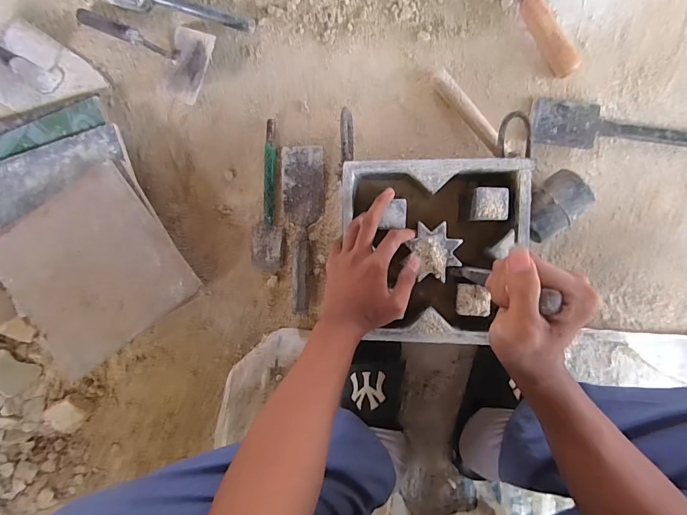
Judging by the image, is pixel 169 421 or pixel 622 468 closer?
pixel 622 468

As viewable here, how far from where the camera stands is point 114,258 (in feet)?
1.942

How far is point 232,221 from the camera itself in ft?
2.112

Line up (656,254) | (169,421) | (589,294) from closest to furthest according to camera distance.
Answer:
(589,294), (656,254), (169,421)

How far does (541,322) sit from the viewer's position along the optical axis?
0.890 feet

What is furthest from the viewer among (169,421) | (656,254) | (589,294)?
(169,421)

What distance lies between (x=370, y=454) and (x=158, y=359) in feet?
1.318

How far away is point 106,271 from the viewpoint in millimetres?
595

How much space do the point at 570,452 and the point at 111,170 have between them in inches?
26.37

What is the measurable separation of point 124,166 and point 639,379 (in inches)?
34.28

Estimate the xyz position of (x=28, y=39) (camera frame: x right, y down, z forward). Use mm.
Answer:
(-556, -385, 667)

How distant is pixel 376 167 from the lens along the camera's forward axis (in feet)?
1.562

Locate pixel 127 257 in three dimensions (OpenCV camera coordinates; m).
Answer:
(-0.339, 0.000, 0.591)

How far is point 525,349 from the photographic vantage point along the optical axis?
0.919 feet

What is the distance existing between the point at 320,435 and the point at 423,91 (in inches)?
20.14

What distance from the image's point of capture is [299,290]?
60.6cm

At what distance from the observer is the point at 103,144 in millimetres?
617

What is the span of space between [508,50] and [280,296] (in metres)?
0.530

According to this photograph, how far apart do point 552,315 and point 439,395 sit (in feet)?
1.236

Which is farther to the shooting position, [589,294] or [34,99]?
[34,99]

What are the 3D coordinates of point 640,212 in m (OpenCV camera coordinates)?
(0.441, -0.067, 0.554)

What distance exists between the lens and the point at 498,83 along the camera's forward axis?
57.5cm

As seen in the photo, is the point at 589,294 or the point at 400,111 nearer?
the point at 589,294
